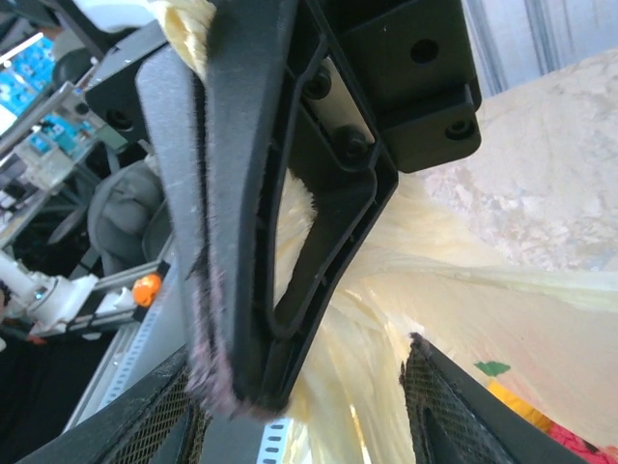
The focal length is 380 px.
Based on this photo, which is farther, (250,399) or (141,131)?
(141,131)

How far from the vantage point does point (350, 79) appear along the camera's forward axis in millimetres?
95

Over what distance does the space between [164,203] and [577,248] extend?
0.975 m

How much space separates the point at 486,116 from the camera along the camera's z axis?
55.4cm

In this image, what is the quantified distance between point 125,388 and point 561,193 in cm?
69.7

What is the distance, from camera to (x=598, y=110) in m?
0.445

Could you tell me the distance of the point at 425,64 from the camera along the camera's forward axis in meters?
0.098

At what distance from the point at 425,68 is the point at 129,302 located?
821mm

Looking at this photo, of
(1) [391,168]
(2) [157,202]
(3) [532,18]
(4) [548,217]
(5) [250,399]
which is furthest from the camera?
(2) [157,202]

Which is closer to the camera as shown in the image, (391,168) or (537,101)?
(391,168)

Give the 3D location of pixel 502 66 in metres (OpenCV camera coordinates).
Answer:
(0.319, -0.265, 0.613)

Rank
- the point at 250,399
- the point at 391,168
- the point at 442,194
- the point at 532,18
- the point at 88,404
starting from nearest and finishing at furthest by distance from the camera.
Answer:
the point at 250,399
the point at 391,168
the point at 442,194
the point at 532,18
the point at 88,404

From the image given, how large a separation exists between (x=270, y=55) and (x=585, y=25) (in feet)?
2.247

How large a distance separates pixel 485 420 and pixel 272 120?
65 mm

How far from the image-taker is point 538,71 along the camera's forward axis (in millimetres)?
607

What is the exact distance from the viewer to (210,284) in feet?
0.226

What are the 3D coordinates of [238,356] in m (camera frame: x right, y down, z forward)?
(-0.011, 0.021, 0.062)

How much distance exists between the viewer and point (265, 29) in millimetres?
73

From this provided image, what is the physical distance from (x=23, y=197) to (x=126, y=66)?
3.550 meters

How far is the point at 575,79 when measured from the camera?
498mm

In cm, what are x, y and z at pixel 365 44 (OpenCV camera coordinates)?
(1.5, -4.6, 9.4)

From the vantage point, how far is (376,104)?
10.8 cm

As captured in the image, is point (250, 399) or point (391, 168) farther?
point (391, 168)
